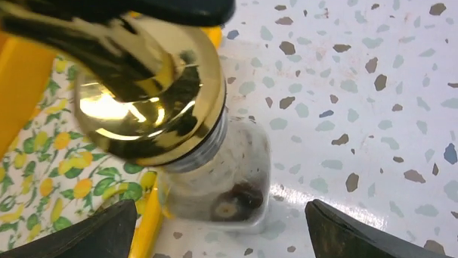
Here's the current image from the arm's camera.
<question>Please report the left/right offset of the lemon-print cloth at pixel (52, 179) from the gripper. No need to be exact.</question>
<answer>18 centimeters to the left</answer>
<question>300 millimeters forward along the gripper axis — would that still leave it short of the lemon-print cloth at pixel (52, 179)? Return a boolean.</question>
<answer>false</answer>
